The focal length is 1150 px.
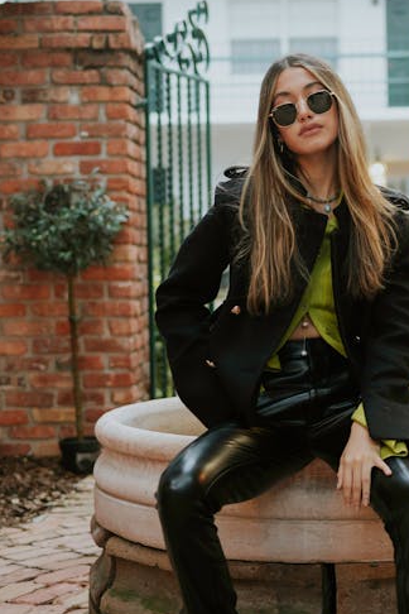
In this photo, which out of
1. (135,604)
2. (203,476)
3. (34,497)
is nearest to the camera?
(203,476)

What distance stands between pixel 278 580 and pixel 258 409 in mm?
493

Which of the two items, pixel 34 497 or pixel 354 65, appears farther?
pixel 354 65

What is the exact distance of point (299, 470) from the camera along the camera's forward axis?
120 inches

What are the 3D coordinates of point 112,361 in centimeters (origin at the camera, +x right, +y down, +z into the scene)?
(-49, 30, 634)

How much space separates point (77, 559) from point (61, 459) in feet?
6.01

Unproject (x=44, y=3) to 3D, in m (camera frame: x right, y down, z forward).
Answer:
(-0.87, -1.67, 6.37)

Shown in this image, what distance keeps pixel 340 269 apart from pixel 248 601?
3.10ft

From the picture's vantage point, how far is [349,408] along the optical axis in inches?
118

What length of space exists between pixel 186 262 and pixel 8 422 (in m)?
3.54

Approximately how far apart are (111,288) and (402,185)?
12.4m

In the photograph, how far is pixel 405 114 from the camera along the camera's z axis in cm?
1650

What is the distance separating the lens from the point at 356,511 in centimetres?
301

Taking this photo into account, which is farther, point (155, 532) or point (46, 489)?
point (46, 489)

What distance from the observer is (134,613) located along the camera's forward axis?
3.41m

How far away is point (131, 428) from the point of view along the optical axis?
3.48m

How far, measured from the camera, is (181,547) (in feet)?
9.26

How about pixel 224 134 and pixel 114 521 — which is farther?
pixel 224 134

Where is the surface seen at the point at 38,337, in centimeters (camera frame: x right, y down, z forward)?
(-90, 17, 640)

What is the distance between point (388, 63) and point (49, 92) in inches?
459

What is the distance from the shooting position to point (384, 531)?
302 cm

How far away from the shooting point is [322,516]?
9.92 ft

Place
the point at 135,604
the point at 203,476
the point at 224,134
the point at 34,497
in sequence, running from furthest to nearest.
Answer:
1. the point at 224,134
2. the point at 34,497
3. the point at 135,604
4. the point at 203,476
